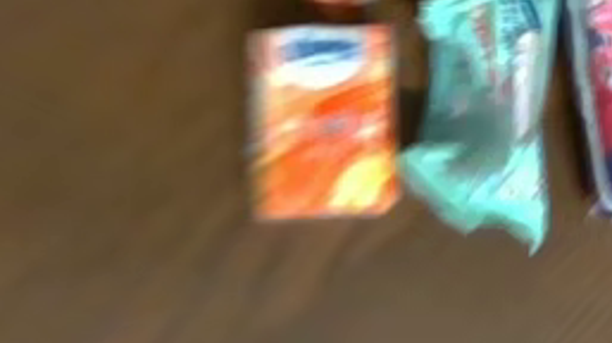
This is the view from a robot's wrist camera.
With left and right reversed by mistake, which of the green packet located at (472, 167) or the orange packet located at (325, 67) would be picked as 'the one on the left'?
[1] the green packet [2] the orange packet
Answer: 1
A curtain is raised over the photo from its bottom edge. Which of the orange packet located at (325, 67) or the green packet located at (472, 167) gets covered first?
[1] the orange packet [2] the green packet
Answer: 2
Would pushing the green packet located at (472, 167) to the right, as seen from the camera, move it toward the orange packet located at (325, 67)?
[1] yes [2] no
Answer: 2
